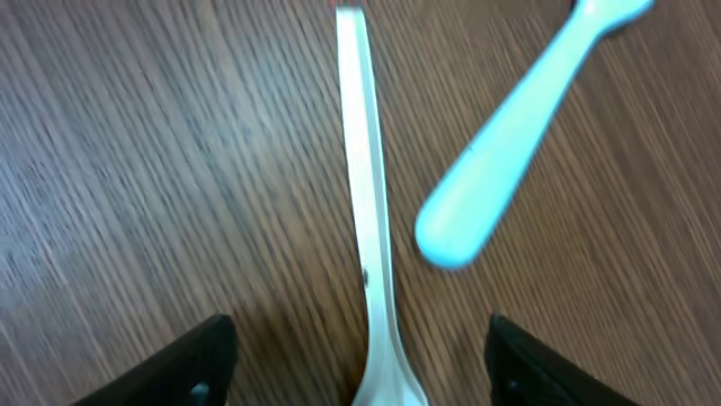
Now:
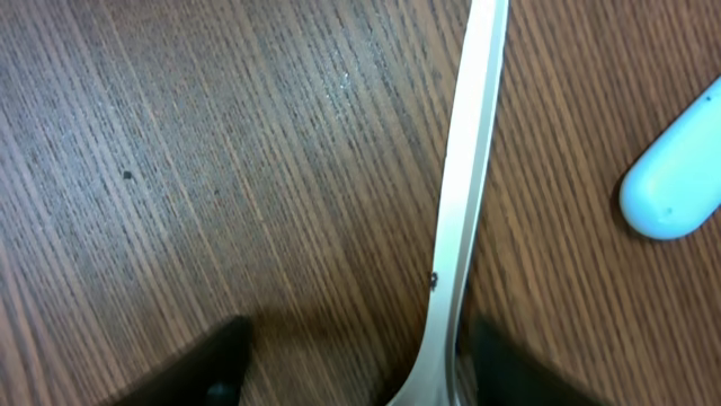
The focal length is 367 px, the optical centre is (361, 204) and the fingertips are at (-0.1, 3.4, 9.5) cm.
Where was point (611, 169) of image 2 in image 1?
[409, 211]
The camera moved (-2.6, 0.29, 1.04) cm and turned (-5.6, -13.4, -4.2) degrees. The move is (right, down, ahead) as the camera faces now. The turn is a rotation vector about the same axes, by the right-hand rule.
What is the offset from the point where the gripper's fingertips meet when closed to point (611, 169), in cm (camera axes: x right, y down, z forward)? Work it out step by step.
Same point in image 1: (409, 211)
Lens distortion: small
Without the rotation = (409, 211) rotated by (5.6, 13.4, 4.2) degrees = (502, 181)
Disparity in x = 502 - 611 = -109 px
Pixels from centre = 502 - 361 = 141 px
Depth = (focal length * move right - pixels from centre * move ahead) / disparity = (367 * (-2.6) - 141 * 1.04) / (-109) = (-954.2 - 146.64) / (-109) = -1100.84 / (-109) = 10.1 cm
Right of the camera = (x - centre x) * depth / focal length = (611 - 361) * 10.1 / 367 = 6.9 cm
Down from the camera = (y - centre y) * depth / focal length = (169 - 204) * 10.1 / 367 = -1.0 cm
Offset = (right, down, depth) - fingertips = (6.9, -1.0, 10.1) - (-0.1, 3.4, 9.5) = (7.0, -4.4, 0.6) cm
Would closing now pinch that exact spot? no
